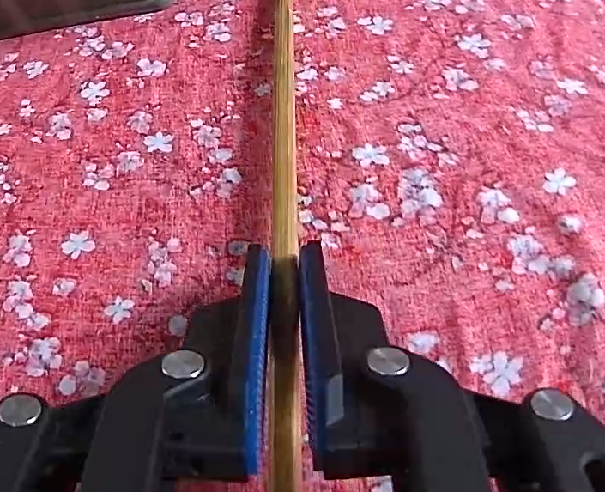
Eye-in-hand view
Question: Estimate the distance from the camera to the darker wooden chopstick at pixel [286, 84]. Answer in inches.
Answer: about 6.5 inches

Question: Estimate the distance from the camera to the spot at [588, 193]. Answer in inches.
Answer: about 5.8 inches

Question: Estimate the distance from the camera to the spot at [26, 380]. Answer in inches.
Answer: about 5.3 inches

